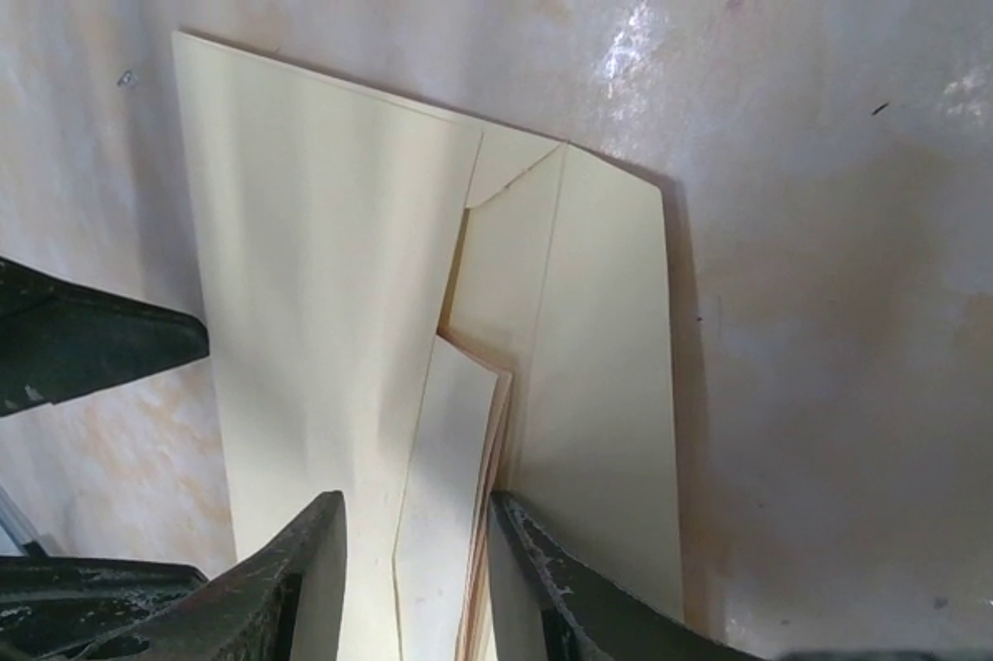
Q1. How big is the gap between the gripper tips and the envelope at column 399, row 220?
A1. 2.2 inches

